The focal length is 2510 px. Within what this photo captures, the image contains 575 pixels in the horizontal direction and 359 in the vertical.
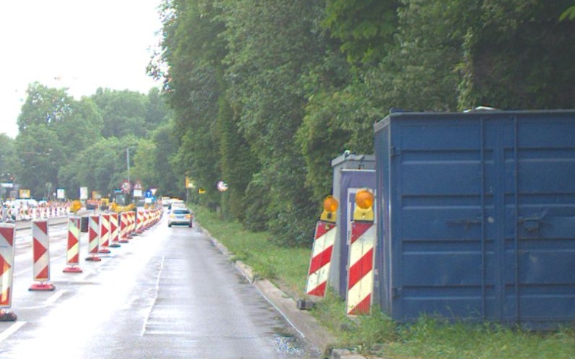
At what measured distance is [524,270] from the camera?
27.1 meters

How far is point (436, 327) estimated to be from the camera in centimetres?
2681

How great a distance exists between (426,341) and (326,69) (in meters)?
44.7

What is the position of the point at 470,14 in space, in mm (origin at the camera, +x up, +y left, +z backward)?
(2468, -2763, -38004)

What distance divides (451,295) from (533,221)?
1.18 meters

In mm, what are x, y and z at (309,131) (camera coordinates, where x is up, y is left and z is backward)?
(1353, -645, -72456)

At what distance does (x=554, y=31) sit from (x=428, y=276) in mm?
12542

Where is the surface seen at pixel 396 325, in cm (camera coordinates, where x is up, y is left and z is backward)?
(-155, -116, -2680)

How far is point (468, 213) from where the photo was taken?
27.0 metres

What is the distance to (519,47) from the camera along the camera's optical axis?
38.8m

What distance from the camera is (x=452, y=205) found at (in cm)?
2701

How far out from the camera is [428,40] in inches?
1675

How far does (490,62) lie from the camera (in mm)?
39074

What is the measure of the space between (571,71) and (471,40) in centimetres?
455

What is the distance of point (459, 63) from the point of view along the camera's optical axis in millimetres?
41927

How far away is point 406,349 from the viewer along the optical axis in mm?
23504

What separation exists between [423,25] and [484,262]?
15392mm
